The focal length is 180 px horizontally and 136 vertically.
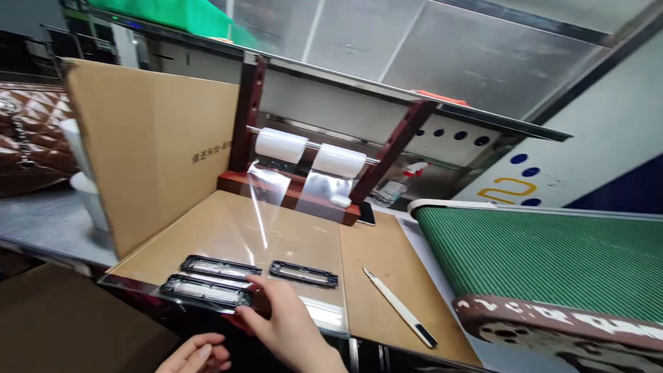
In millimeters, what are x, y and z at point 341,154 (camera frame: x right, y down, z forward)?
(21, -100, 454)

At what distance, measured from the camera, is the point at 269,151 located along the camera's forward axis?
442 mm

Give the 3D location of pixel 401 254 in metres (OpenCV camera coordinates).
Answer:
(0.168, 0.223, 0.489)

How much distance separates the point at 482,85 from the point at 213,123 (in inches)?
26.40

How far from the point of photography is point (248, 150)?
49.7 cm

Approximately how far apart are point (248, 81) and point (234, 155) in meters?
0.23

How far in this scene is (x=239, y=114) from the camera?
0.40m

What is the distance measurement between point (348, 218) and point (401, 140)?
276 millimetres

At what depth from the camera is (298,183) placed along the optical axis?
20.03 inches

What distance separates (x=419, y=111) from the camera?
0.41m

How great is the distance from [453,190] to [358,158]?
0.48 metres

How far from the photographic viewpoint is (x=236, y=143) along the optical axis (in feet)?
1.47

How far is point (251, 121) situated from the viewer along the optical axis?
434 mm

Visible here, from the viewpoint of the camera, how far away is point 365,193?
523 millimetres

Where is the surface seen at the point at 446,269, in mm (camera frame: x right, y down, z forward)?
(226, 224, 418)

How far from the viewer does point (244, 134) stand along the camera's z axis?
1.423 feet
